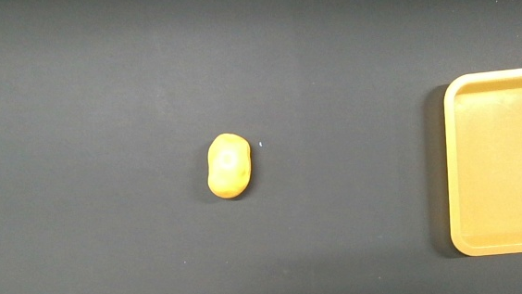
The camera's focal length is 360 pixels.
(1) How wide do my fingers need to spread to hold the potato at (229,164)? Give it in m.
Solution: 0.061m.
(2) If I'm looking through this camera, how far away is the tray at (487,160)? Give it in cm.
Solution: 53.5cm.
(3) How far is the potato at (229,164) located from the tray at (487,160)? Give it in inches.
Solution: 15.3in.
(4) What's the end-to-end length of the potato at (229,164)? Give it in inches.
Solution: 3.7in.
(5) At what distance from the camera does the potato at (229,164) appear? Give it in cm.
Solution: 50.1cm.
